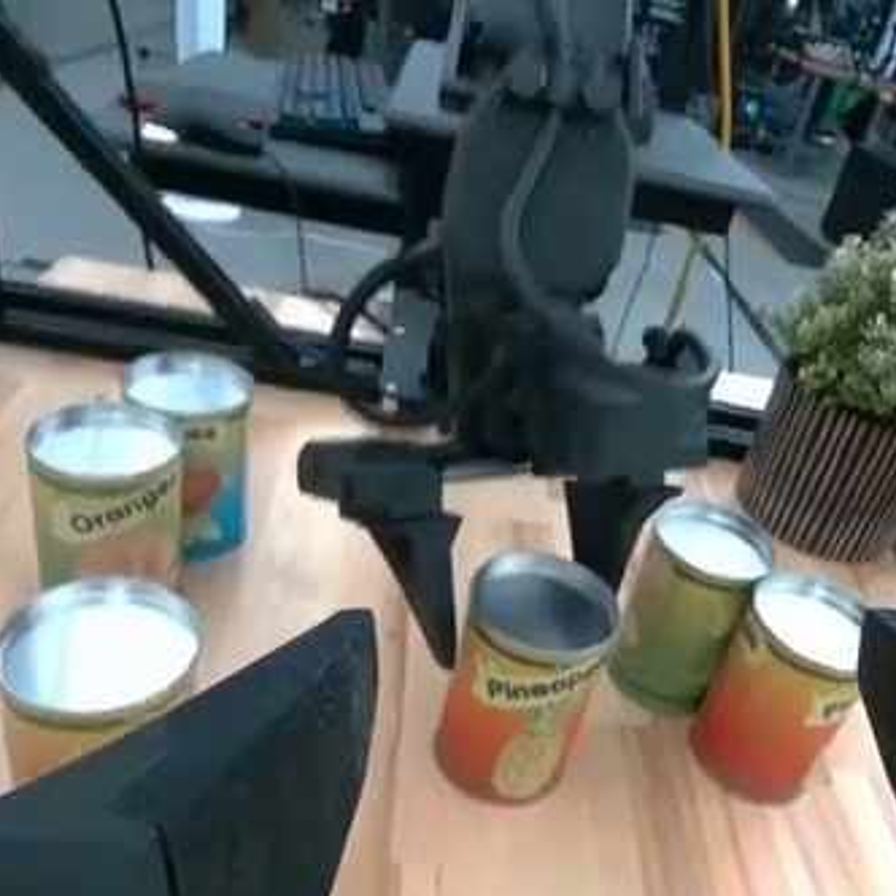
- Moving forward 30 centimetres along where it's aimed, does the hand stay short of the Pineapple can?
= no
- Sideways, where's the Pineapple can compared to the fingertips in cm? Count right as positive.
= -1.8
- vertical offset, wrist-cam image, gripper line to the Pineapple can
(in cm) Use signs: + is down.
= 14.1
